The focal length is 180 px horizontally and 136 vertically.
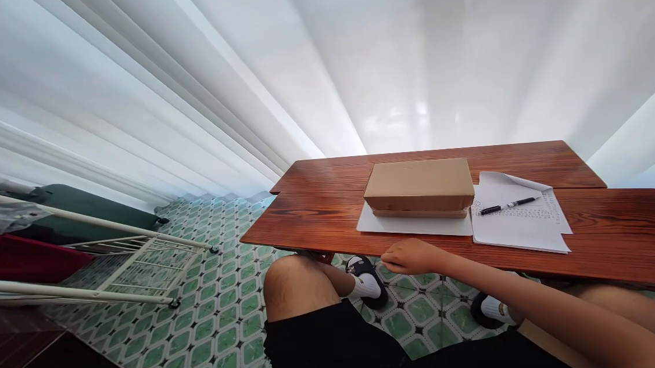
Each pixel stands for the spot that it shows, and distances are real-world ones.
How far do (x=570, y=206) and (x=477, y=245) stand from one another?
0.24 m

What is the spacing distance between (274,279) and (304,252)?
15.6cm

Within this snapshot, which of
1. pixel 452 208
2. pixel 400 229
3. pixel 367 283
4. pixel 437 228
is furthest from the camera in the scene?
pixel 367 283

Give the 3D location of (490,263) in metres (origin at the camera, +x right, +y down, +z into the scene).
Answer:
(0.287, 0.188, 0.257)

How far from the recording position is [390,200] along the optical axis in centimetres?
35.5

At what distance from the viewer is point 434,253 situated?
282 millimetres

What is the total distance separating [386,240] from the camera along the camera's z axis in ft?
1.30

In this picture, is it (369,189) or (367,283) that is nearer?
(369,189)

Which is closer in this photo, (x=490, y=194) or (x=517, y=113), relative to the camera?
(x=490, y=194)

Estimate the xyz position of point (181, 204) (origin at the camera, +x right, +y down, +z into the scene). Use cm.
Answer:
(-136.8, 27.3, 221.3)

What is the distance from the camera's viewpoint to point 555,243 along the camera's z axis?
0.23m

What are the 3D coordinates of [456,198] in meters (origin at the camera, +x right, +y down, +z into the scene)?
(0.230, 0.033, 0.285)

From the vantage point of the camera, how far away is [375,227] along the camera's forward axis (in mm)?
419

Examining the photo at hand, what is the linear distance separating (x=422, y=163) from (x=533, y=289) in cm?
32.5

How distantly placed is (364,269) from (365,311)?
20.2cm

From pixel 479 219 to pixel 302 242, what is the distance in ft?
1.46

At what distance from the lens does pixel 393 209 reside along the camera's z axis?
0.37 metres

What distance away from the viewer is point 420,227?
1.218 ft

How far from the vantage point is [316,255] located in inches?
24.22

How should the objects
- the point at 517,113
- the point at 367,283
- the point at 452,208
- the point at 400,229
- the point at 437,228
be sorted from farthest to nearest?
the point at 367,283 → the point at 517,113 → the point at 400,229 → the point at 437,228 → the point at 452,208

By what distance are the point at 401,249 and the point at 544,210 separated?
33.8cm

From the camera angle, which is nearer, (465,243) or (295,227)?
(465,243)

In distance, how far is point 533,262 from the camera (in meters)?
0.23
